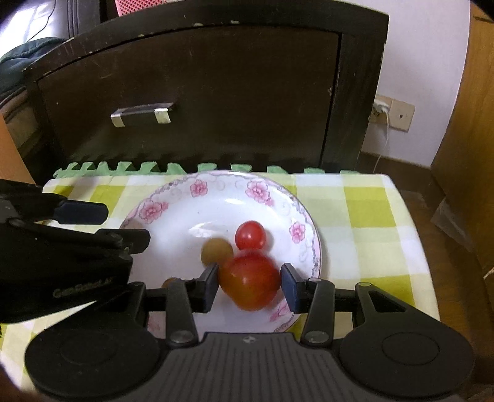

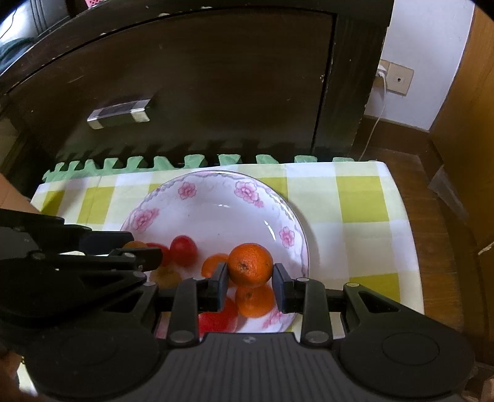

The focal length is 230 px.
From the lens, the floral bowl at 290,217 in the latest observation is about 8 in away.
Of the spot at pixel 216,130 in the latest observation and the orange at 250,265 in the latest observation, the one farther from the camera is the spot at pixel 216,130 in the latest observation.
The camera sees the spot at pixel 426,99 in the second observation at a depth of 19 in.
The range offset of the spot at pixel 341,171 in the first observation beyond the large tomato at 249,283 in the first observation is 5 in.
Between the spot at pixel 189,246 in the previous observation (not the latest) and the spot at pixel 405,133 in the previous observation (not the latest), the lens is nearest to the spot at pixel 189,246 in the previous observation (not the latest).
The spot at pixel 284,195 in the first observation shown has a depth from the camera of 9 in.
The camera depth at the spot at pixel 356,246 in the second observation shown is 9 in.
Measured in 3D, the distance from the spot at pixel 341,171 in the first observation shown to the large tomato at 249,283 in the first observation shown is 8 in.
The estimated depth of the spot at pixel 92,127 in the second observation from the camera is 10 in.
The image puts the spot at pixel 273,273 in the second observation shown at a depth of 5 in.
